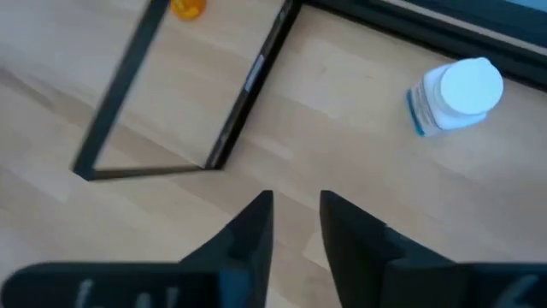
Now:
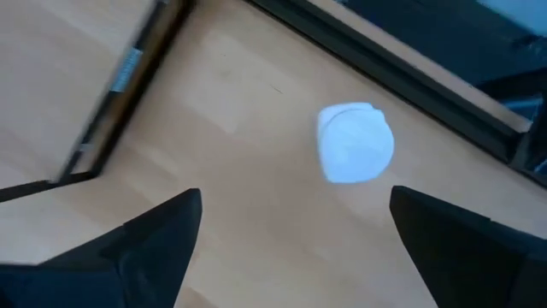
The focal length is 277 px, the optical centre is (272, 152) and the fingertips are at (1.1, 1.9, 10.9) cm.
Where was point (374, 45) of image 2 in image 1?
[454, 27]
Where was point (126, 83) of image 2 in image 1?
[250, 85]
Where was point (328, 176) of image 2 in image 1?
[438, 122]
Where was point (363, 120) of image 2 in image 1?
[472, 68]
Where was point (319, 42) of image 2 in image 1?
[404, 33]
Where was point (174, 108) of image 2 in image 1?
[284, 104]
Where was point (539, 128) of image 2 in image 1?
out of view
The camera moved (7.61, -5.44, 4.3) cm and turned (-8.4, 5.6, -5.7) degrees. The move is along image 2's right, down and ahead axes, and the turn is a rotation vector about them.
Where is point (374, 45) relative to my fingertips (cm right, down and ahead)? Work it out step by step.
Match in image 1: (454, 27)
Lens distortion: small
Corrected for the turn = (454, 27) rotated by (8.4, -5.6, 5.7) degrees = (442, 2)
Shift in x = 442 - 374 = 68 px
Pixels from centre = 442 - 272 = 170 px
Depth = (focal length * move right - pixels from centre * move ahead) / shift = (277 * 7.61 - 170 * 4.3) / 68 = (2107.97 - 731) / 68 = 1376.97 / 68 = 20.2 cm
Right of the camera = (x - centre x) * depth / focal length = (374 - 272) * 20.2 / 277 = 7.4 cm
Down from the camera = (y - centre y) * depth / focal length = (45 - 152) * 20.2 / 277 = -7.8 cm
From the fingertips = (right, down, depth) - fingertips = (7.4, -7.8, 20.2) - (1.1, 1.9, 10.9) = (6.3, -9.7, 9.3) cm
If I closed now, would that point be between the fingertips? no
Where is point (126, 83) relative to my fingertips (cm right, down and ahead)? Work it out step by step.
Match in image 1: (250, 85)
Lens distortion: small
Corrected for the turn = (250, 85) rotated by (8.4, -5.6, 5.7) degrees = (230, 36)
Shift in x = 230 - 126 = 104 px
Pixels from centre = 230 - 272 = -42 px
Depth = (focal length * move right - pixels from centre * move ahead) / shift = (277 * 7.61 - (-42) * 4.3) / 104 = (2107.97 - (-180.6)) / 104 = 2288.57 / 104 = 22.0 cm
Right of the camera = (x - centre x) * depth / focal length = (126 - 272) * 22.0 / 277 = -11.6 cm
Down from the camera = (y - centre y) * depth / focal length = (83 - 152) * 22.0 / 277 = -5.5 cm
From the fingertips = (right, down, depth) - fingertips = (-11.6, -5.5, 22.0) - (1.1, 1.9, 10.9) = (-12.7, -7.4, 11.1) cm
If I closed now, would that point be between the fingertips? no
